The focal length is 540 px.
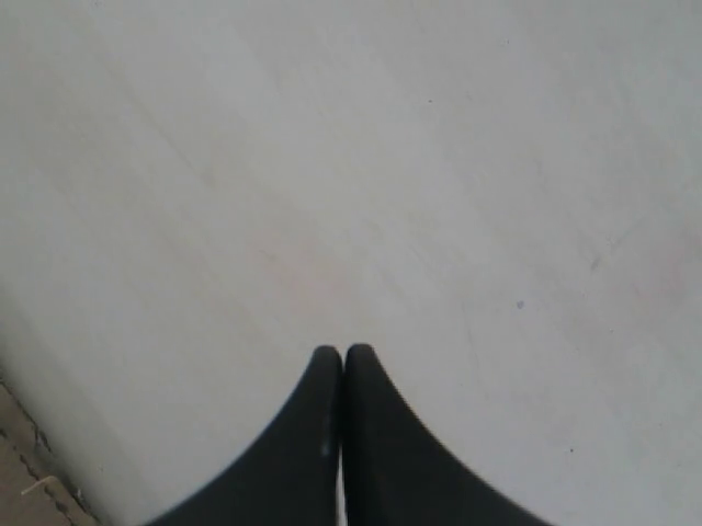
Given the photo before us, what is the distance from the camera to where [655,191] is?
321 millimetres

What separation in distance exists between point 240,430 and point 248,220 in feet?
0.34

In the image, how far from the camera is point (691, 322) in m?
0.33

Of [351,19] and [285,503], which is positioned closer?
[285,503]

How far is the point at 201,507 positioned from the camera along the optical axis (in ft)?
0.20

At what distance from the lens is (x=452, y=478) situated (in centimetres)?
7.0

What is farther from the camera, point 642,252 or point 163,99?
point 642,252

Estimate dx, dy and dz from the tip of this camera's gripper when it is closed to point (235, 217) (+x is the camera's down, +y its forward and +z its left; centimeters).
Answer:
(-4.4, 15.1, 5.7)

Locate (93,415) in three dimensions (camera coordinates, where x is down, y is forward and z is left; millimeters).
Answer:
(83, 258, 121)

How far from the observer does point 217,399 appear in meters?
0.27

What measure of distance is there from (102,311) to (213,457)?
89 millimetres

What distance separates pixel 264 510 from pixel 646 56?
1.138 ft

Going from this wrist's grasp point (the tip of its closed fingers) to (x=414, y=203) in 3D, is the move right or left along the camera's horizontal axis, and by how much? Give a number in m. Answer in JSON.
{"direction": "right", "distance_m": 0.035}

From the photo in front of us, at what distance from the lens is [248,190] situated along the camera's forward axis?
272mm

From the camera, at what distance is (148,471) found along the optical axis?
0.26 m

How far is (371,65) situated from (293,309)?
5.30 inches

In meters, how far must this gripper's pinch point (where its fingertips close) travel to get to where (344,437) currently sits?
0.02

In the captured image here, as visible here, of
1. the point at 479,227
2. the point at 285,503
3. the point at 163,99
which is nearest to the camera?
the point at 285,503

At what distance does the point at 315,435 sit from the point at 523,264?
246 mm

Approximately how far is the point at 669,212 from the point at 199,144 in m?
0.27

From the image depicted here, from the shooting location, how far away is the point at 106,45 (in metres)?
0.26

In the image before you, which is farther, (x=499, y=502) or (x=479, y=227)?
(x=479, y=227)

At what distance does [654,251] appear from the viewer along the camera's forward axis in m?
0.32

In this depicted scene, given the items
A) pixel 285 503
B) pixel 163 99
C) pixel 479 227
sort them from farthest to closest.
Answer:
pixel 479 227 → pixel 163 99 → pixel 285 503

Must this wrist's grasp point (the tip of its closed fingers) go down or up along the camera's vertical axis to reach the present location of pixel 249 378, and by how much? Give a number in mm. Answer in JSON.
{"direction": "down", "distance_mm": 37}

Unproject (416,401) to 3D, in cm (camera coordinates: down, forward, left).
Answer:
(8.6, 29.0, -3.6)

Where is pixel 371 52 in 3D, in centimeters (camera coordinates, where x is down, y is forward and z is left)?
(-10.0, 28.6, -1.1)
